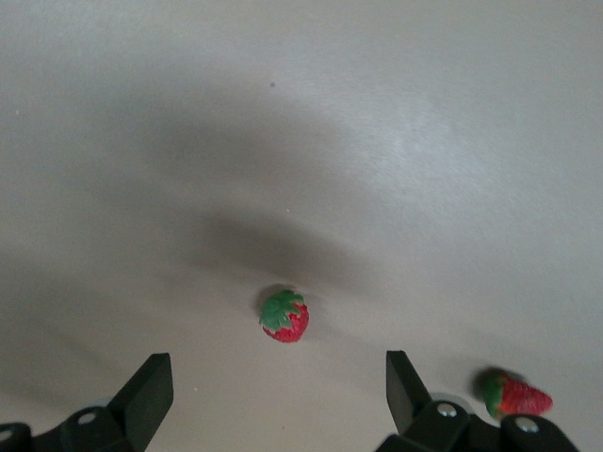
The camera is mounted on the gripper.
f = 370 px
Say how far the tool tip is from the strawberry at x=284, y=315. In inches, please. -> 2.3 inches.
